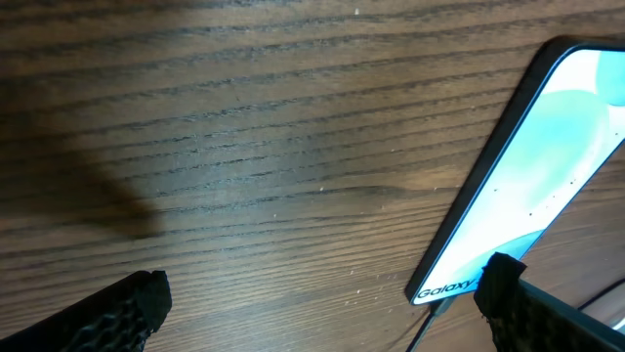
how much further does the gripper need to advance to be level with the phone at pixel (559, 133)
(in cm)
5.2

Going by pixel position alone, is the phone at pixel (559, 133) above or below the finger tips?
above

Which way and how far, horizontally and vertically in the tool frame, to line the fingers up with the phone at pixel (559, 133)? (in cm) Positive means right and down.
+10.1, -3.2

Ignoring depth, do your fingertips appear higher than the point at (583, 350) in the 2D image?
yes

